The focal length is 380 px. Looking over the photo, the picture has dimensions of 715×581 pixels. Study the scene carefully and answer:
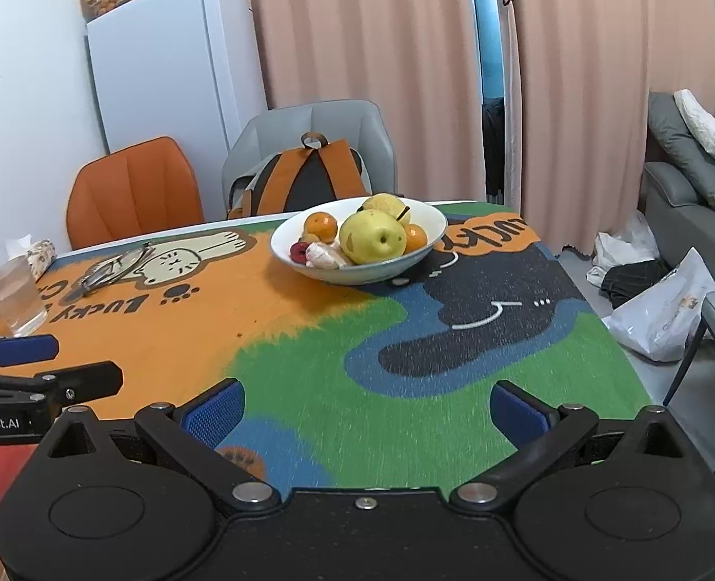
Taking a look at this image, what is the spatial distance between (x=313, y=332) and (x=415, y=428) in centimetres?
14.0

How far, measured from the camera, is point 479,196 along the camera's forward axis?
5.436 ft

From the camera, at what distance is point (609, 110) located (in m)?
1.367

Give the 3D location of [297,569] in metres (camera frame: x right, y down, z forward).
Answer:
(-0.008, 0.036, 0.039)

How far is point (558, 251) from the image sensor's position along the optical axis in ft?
5.874

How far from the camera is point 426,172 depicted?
5.259 feet

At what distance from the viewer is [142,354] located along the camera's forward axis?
0.341 meters

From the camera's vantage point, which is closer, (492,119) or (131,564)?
(131,564)

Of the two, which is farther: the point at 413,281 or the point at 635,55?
the point at 635,55

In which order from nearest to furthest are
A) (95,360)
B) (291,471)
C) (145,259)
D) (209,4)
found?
1. (291,471)
2. (95,360)
3. (145,259)
4. (209,4)

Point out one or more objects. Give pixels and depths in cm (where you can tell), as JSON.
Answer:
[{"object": "white bowl", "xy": [355, 274], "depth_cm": 36.6}, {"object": "clear glass", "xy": [16, 301]}, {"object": "small red fruit", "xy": [298, 250]}]

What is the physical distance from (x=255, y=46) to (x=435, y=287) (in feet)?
4.761

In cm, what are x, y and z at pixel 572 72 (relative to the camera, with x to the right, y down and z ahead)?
(94.3, -96.4, 128.9)

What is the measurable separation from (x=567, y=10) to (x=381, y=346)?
5.716ft

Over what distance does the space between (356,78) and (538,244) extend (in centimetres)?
131.2

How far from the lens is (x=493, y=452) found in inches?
8.41

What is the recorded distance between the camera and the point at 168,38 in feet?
3.059

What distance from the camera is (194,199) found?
1.087 meters
